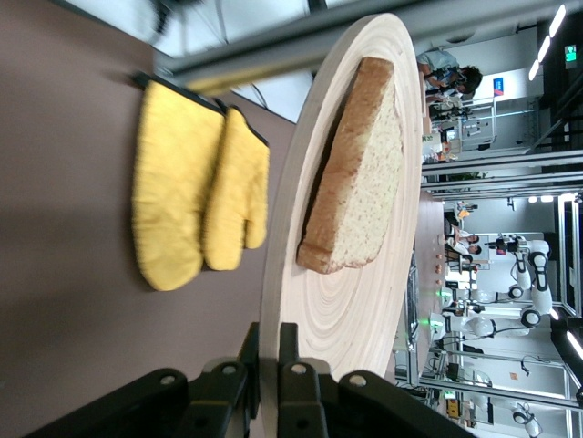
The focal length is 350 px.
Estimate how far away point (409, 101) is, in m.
0.278
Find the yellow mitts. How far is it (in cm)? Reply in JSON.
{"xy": [196, 191], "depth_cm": 43.5}
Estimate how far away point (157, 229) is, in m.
0.379
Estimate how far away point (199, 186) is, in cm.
44.0
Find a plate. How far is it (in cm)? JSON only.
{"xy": [352, 309], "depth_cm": 28.0}
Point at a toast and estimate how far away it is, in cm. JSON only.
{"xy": [359, 173], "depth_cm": 17.8}
